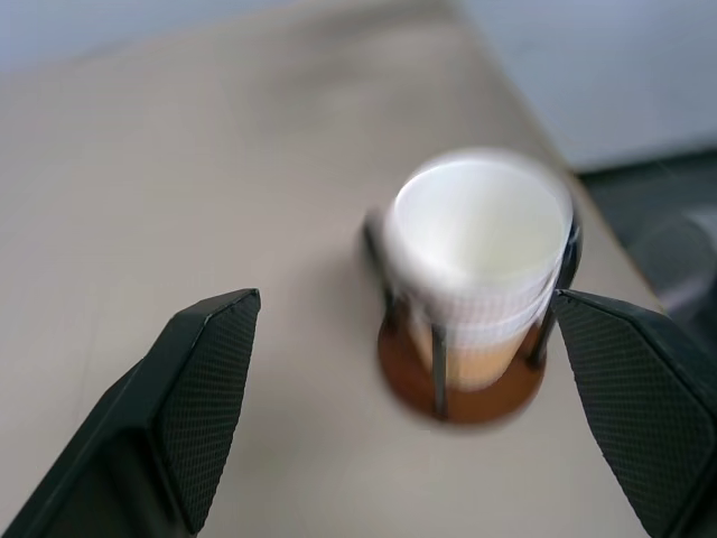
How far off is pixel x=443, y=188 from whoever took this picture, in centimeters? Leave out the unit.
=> 21.3
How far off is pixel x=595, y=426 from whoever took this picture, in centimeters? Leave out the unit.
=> 8.6
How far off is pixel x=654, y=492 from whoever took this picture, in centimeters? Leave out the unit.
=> 6.8
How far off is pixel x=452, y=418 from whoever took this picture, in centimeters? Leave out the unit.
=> 26.1
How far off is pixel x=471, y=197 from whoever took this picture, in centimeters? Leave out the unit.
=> 21.4
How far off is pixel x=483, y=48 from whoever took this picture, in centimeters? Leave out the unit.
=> 48.8
